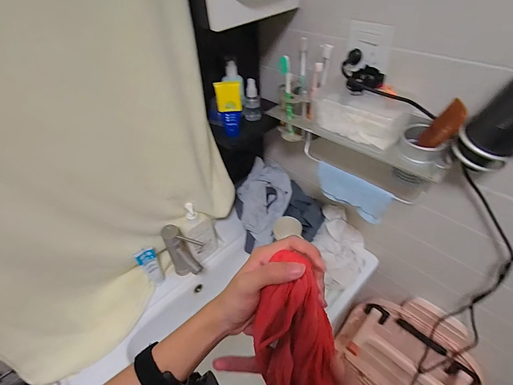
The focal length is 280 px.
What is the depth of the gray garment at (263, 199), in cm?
90.3
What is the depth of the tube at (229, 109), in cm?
62.8
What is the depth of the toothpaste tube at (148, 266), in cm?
76.4
